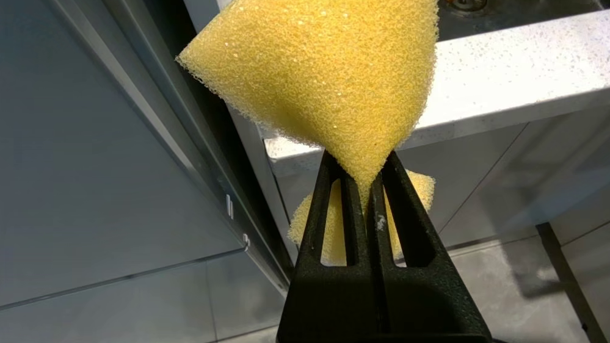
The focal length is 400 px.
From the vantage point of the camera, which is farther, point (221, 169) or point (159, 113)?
point (221, 169)

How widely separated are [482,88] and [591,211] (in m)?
0.66

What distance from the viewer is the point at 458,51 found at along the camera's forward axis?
1.354 ft

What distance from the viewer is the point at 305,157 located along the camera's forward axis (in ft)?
1.29

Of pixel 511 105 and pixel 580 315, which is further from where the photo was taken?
pixel 580 315

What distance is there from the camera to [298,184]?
45.4 cm

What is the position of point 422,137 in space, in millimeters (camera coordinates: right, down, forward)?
(122, -35, 401)

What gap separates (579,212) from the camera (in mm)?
871

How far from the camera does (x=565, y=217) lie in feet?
3.02

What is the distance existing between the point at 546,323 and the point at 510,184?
538mm

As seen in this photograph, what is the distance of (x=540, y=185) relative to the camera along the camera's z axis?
26.45 inches

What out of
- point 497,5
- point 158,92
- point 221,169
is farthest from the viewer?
point 497,5

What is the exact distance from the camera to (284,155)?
38.5 centimetres

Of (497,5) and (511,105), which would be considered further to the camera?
(497,5)

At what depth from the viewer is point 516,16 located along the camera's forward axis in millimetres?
717

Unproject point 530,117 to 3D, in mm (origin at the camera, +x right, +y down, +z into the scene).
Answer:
(239, -57, 403)

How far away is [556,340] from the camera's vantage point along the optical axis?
930 mm

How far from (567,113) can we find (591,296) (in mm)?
757

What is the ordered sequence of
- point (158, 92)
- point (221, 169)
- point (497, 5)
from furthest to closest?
point (497, 5) > point (221, 169) > point (158, 92)

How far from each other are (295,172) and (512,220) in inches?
26.21

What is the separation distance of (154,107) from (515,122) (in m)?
0.36

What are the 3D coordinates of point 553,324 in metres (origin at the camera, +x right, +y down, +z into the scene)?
(0.615, 0.378, 0.946)

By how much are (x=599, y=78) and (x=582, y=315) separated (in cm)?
81.7
